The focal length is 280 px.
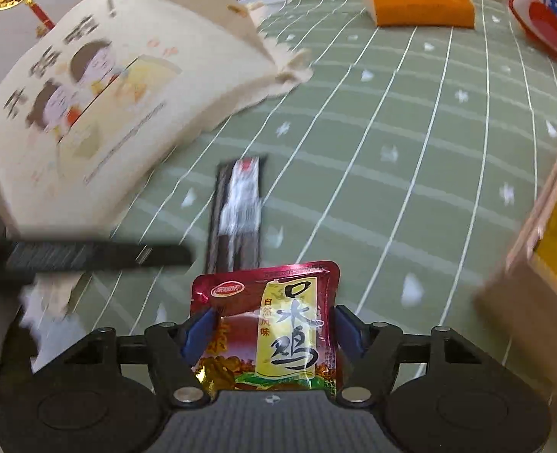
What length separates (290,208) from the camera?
21.2cm

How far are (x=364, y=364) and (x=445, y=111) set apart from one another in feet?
0.778

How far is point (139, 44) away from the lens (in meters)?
0.232

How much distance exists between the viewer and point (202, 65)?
0.864 ft

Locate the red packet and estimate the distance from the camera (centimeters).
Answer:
(294, 329), 12.2 centimeters

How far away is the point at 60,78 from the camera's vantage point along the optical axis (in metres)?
0.210

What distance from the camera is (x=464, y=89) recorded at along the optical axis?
0.701 ft

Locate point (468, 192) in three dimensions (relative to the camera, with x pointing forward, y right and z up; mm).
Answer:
(170, 135, 26)

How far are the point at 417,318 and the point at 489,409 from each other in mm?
114

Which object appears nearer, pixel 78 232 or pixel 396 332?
pixel 396 332

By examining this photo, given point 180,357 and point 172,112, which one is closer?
point 180,357

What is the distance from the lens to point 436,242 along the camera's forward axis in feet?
0.536

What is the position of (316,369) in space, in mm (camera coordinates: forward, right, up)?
(112, 17, -62)

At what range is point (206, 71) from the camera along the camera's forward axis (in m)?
0.267

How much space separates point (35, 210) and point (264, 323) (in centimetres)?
28.9

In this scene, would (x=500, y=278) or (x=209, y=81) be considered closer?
(x=500, y=278)

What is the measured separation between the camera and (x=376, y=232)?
181 millimetres

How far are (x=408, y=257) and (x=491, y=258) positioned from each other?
0.059m
